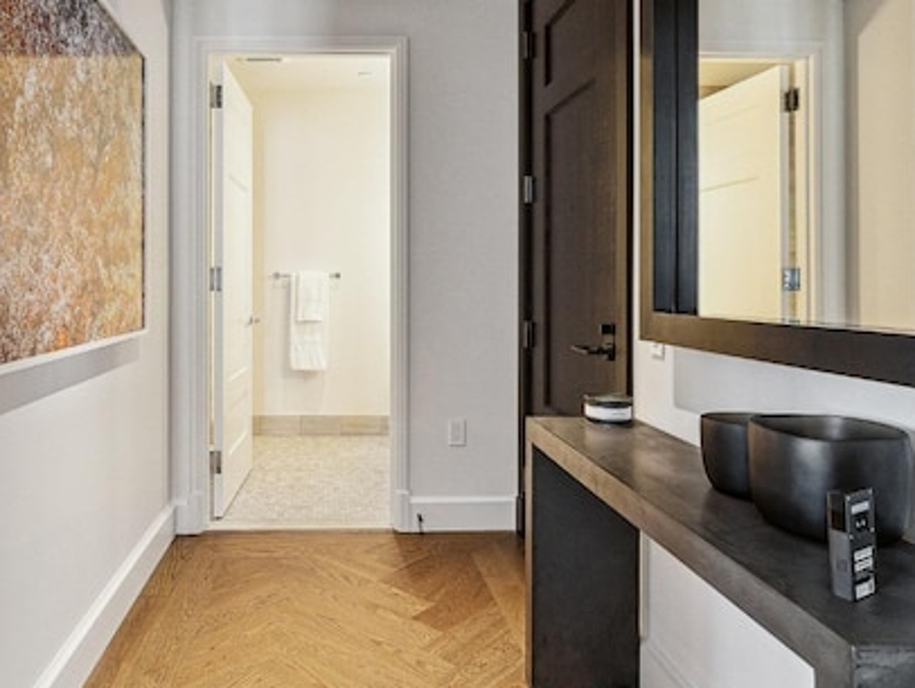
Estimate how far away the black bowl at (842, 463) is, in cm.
116.5
